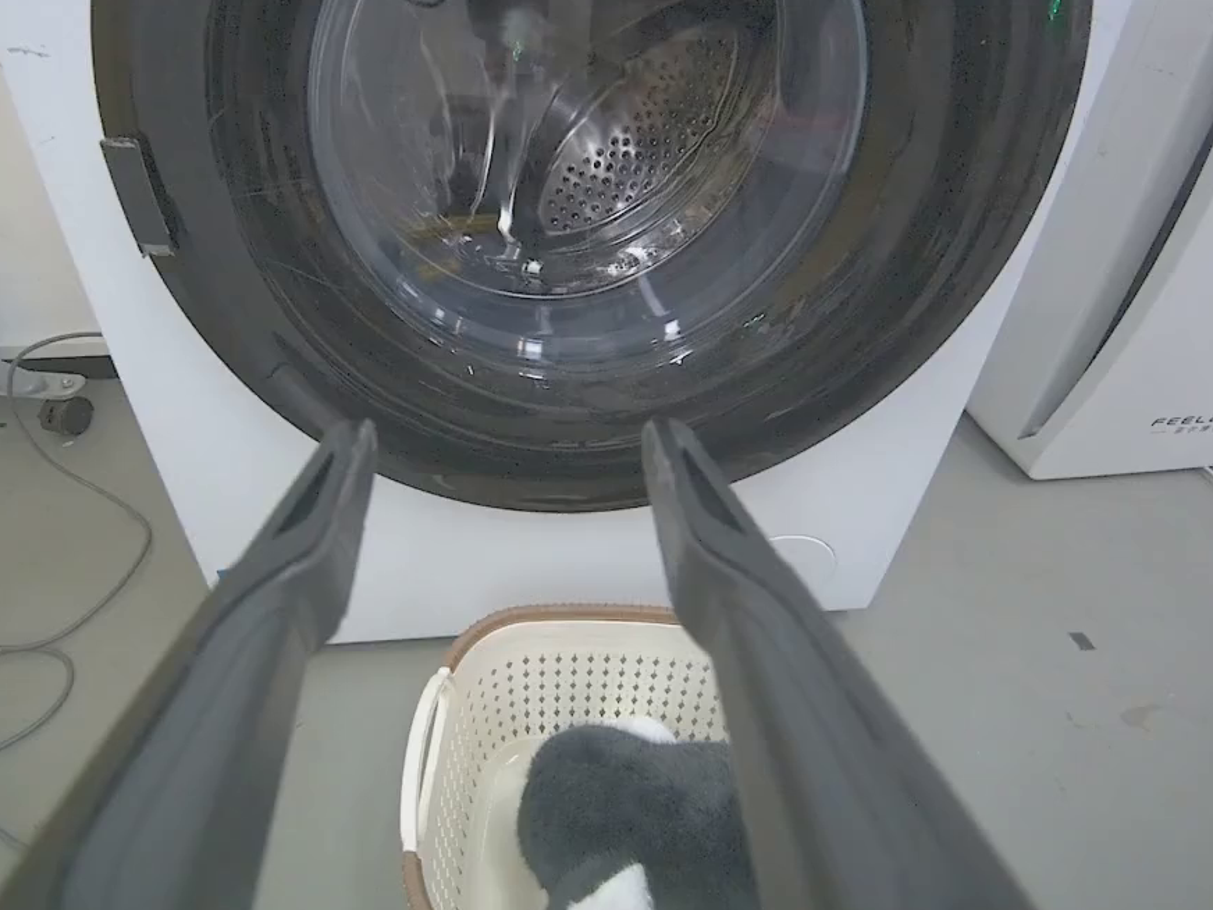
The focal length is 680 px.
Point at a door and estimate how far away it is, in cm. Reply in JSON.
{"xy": [508, 432], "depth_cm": 45.9}
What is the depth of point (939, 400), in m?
0.506
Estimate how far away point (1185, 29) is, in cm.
56.5
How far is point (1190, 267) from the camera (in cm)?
62.4
